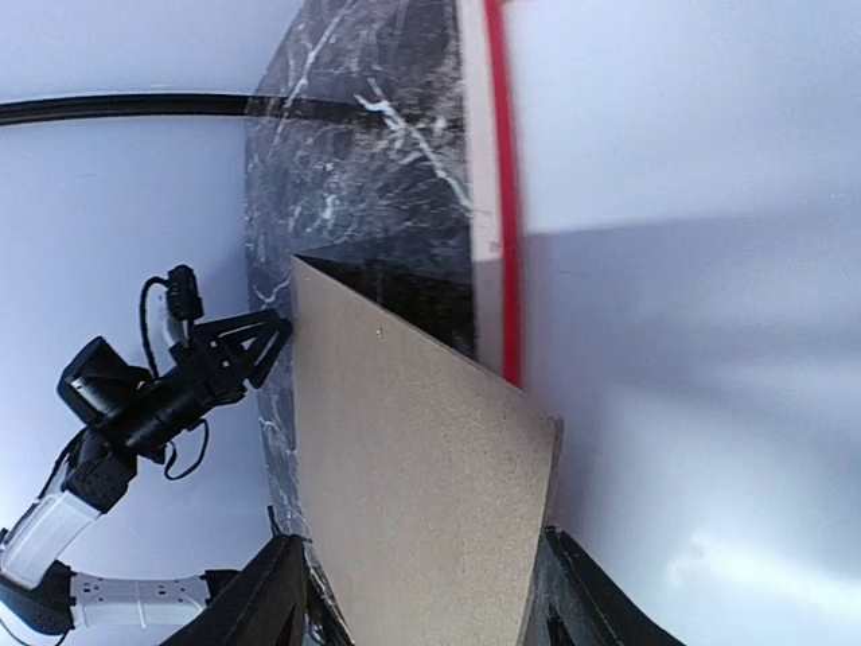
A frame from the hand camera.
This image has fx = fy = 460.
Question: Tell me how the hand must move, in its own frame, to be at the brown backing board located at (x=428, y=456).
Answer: 0.3 cm right, 3.0 cm down, 6.8 cm forward

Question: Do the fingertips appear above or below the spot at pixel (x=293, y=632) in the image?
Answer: Above

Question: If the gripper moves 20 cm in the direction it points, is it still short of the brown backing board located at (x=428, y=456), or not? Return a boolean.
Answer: False

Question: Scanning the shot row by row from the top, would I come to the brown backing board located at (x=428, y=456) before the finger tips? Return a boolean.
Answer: True

